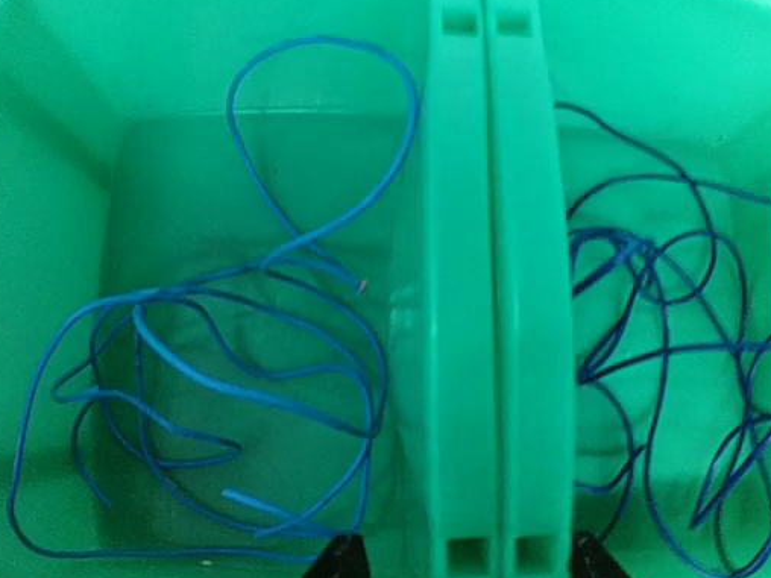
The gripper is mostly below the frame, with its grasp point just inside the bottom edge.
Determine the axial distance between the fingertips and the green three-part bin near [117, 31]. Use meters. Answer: 0.072 m
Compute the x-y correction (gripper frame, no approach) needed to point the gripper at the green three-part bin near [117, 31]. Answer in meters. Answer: 0.098 m left and 0.106 m up
